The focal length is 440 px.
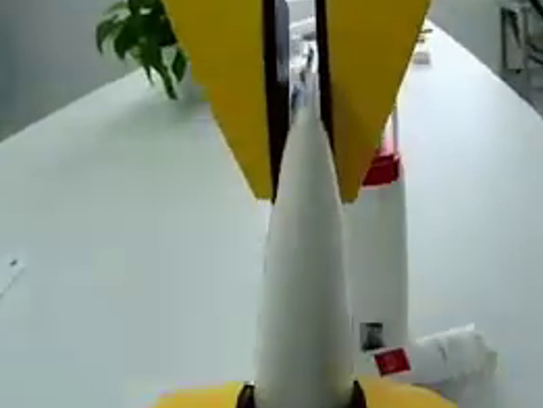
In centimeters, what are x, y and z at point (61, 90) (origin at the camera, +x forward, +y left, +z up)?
(268.1, 143.6, 74.6)

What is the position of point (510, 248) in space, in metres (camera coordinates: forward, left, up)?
(0.299, -0.181, -0.036)

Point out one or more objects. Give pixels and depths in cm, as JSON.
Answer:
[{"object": "white tabletop", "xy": [40, 286], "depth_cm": 36.9}]

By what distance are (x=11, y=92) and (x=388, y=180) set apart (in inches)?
131.48

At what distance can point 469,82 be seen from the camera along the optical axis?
711 millimetres

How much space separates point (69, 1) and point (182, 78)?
215.3cm

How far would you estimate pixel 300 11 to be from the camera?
228.1 centimetres

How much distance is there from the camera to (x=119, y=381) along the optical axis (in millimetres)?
257

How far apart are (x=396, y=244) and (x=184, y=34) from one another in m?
0.14

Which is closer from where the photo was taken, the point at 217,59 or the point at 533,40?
the point at 217,59

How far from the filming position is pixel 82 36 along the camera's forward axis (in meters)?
2.48

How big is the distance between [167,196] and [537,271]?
385mm

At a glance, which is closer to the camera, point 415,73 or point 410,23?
point 410,23

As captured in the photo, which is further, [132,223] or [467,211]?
[132,223]

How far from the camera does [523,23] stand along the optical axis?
1654 millimetres

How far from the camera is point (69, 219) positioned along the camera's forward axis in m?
0.49

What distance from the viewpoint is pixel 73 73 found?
2610mm

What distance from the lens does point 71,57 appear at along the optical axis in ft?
8.39
